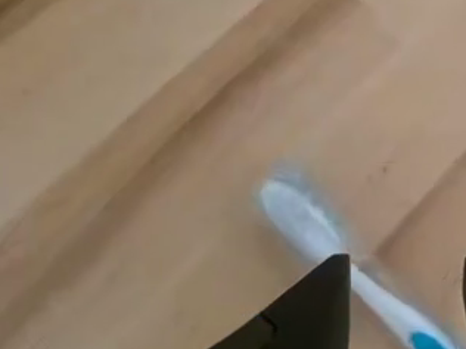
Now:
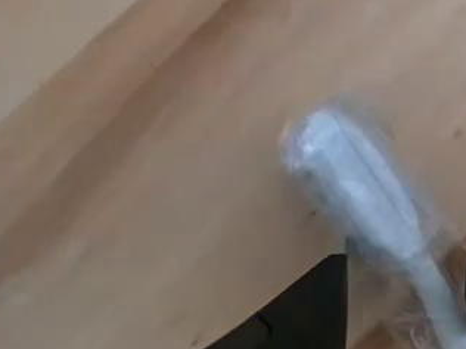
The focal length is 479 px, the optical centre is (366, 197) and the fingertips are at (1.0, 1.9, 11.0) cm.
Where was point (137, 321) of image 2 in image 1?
[147, 324]
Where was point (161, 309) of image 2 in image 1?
[164, 315]
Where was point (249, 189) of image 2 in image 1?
[228, 227]
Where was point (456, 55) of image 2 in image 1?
[365, 128]
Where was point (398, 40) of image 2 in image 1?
[327, 120]
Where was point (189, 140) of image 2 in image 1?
[186, 194]
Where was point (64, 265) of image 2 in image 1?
[94, 284]
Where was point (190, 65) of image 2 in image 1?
[187, 141]
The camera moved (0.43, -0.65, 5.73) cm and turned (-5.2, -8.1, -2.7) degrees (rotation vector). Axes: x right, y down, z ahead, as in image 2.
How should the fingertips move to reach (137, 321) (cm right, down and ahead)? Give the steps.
Match in image 1: (147, 324)
Lens distortion: small
Corrected for the turn = (147, 324) rotated by (5.2, 8.1, 2.7) degrees = (223, 265)
Shift in x = 223 - 137 = 86 px
Pixels from centre = 223 - 366 = -143 px
Depth = (focal length * move right - pixels from centre * move ahead) / shift = (479 * 0.43 - (-143) * 5.73) / 86 = (205.97 - (-819.39)) / 86 = 1025.36 / 86 = 11.9 cm
Right of the camera = (x - centre x) * depth / focal length = (137 - 366) * 11.9 / 479 = -5.7 cm
Down from the camera = (y - centre y) * depth / focal length = (321 - 197) * 11.9 / 479 = 3.1 cm
From the fingertips = (right, down, depth) - fingertips = (-5.7, 3.1, 11.9) - (1.0, 1.9, 11.0) = (-6.7, 1.2, 0.9) cm
Between the fingers? no
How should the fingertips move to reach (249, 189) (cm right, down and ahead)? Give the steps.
Match in image 1: (228, 227)
Lens distortion: small
Corrected for the turn = (228, 227) rotated by (5.2, 8.1, 2.7) degrees = (299, 178)
Shift in x = 299 - 249 = 50 px
Pixels from centre = 299 - 366 = -67 px
Depth = (focal length * move right - pixels from centre * move ahead) / shift = (479 * 0.43 - (-67) * 5.73) / 50 = (205.97 - (-383.91)) / 50 = 589.88 / 50 = 11.8 cm
Right of the camera = (x - centre x) * depth / focal length = (249 - 366) * 11.8 / 479 = -2.9 cm
Down from the camera = (y - centre y) * depth / focal length = (189 - 197) * 11.8 / 479 = -0.2 cm
From the fingertips = (right, down, depth) - fingertips = (-2.9, -0.2, 11.8) - (1.0, 1.9, 11.0) = (-3.9, -2.1, 0.8) cm
Between the fingers? maybe
